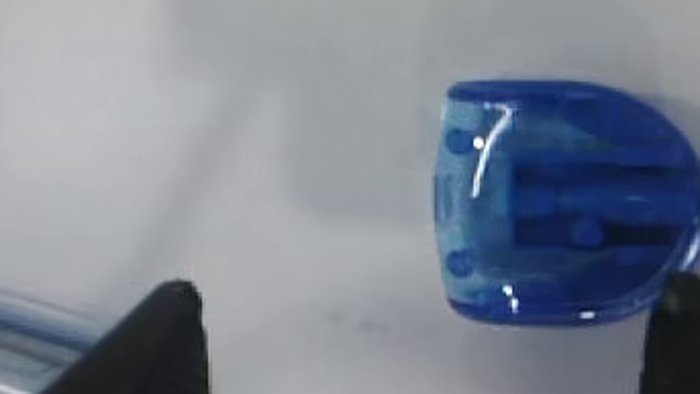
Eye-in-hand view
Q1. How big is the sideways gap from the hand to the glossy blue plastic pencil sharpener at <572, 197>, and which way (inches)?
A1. That's 0.9 in to the right.

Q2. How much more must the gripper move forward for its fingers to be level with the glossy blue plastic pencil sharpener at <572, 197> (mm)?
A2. Around 30 mm to go.

